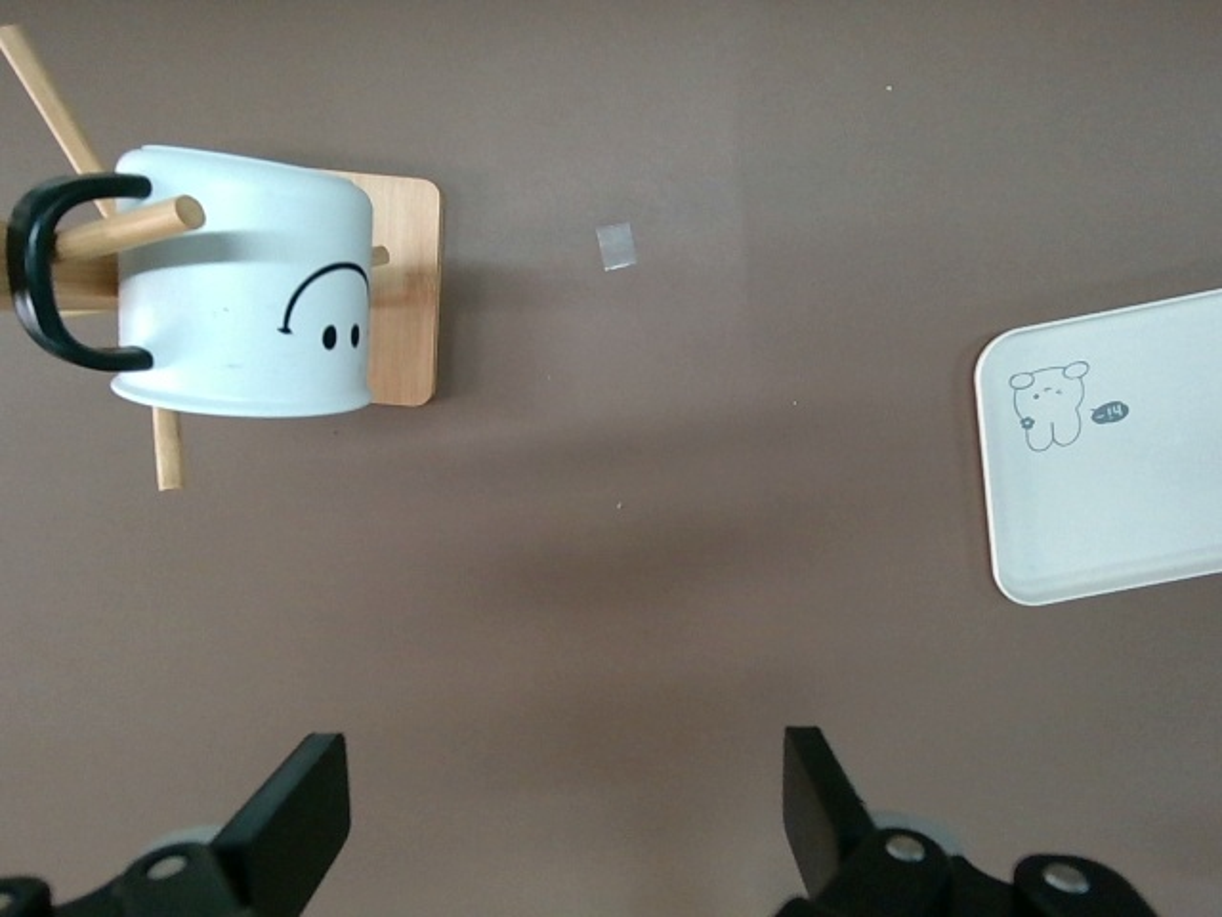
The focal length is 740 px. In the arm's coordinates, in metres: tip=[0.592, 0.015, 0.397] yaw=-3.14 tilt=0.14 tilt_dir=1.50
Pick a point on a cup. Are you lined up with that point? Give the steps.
Cup: pixel (243, 310)
Spot straight below the gripper: (608, 428)
Error right in the picture ≈ -0.110 m
Error up in the picture ≈ 0.095 m
Picture right, in the arm's axes = (cos(yaw), sin(yaw)) = (cos(-3.14), sin(-3.14)) = (-1.000, -0.002)
Picture up, in the arm's axes = (-sin(yaw), cos(yaw)) = (0.002, -1.000)
Move = error right × picture right + error up × picture up = -0.110 × (-1.000, -0.002) + 0.095 × (0.002, -1.000) = (0.110, -0.095) m
Goal = tip + move = (0.592, 0.015) + (0.110, -0.095) = (0.702, -0.080) m
Distance to move = √(0.110² + (-0.095)²) = 0.145 m
Lined up (within 0.02 m)? 0.145 ≥ 0.02, so no
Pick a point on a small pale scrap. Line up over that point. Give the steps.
Small pale scrap: pixel (617, 247)
Spot straight below the gripper: (608, 428)
Error right in the picture ≈ 0.009 m
Error up in the picture ≈ 0.130 m
Picture right, in the arm's axes = (cos(yaw), sin(yaw)) = (cos(-3.14), sin(-3.14)) = (-1.000, -0.002)
Picture up, in the arm's axes = (-sin(yaw), cos(yaw)) = (0.002, -1.000)
Move = error right × picture right + error up × picture up = 0.009 × (-1.000, -0.002) + 0.130 × (0.002, -1.000) = (-0.009, -0.130) m
Goal = tip + move = (0.592, 0.015) + (-0.009, -0.130) = (0.583, -0.115) m
Distance to move = √((-0.009)² + (-0.130)²) = 0.130 m
Already lined up (within 0.02 m)? 0.130 ≥ 0.02, so no
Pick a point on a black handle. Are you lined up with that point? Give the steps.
Black handle: pixel (35, 214)
Spot straight below the gripper: (608, 428)
Error right in the picture ≈ -0.152 m
Error up in the picture ≈ 0.123 m
Picture right, in the arm's axes = (cos(yaw), sin(yaw)) = (cos(-3.14), sin(-3.14)) = (-1.000, -0.002)
Picture up, in the arm's axes = (-sin(yaw), cos(yaw)) = (0.002, -1.000)
Move = error right × picture right + error up × picture up = -0.152 × (-1.000, -0.002) + 0.123 × (0.002, -1.000) = (0.152, -0.123) m
Goal = tip + move = (0.592, 0.015) + (0.152, -0.123) = (0.744, -0.108) m
Distance to move = √(0.152² + (-0.123)²) = 0.196 m
Lined up (within 0.02 m)? 0.196 ≥ 0.02, so no
